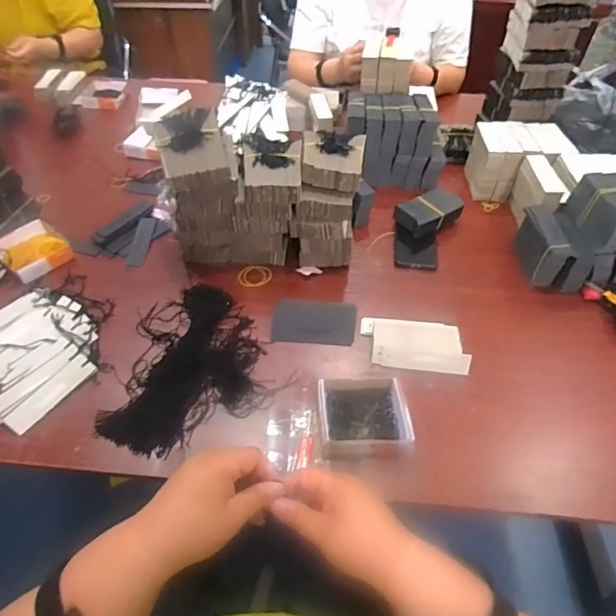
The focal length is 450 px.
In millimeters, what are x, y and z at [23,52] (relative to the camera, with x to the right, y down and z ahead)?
(-880, -790, 1408)

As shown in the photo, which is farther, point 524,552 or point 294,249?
point 524,552

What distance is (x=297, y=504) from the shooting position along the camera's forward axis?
0.395 meters

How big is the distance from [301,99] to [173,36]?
1.183 m

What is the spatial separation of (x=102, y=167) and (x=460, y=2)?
41.69 inches

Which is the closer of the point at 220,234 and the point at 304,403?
the point at 304,403

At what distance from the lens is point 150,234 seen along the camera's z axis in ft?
2.846

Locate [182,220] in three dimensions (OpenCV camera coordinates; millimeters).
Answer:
(-211, -146, 758)

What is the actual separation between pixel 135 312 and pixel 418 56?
1117mm

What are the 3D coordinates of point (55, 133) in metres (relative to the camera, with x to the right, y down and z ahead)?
(-0.633, -0.437, 1.134)

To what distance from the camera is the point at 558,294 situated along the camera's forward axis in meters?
0.799

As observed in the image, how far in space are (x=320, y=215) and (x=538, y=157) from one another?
0.475 meters

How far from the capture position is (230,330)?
27.87 inches

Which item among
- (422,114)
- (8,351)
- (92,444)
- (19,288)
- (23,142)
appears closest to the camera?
(92,444)

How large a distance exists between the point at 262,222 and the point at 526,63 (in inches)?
25.04

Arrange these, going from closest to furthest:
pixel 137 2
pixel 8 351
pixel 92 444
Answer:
pixel 92 444, pixel 8 351, pixel 137 2

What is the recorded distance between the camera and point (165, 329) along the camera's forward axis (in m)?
0.705

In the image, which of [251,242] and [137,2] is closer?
[251,242]

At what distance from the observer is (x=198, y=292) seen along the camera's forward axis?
758 mm

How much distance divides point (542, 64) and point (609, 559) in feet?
3.632

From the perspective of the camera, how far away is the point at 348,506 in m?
0.383

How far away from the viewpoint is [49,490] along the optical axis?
1.144 m

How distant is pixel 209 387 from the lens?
0.631 m
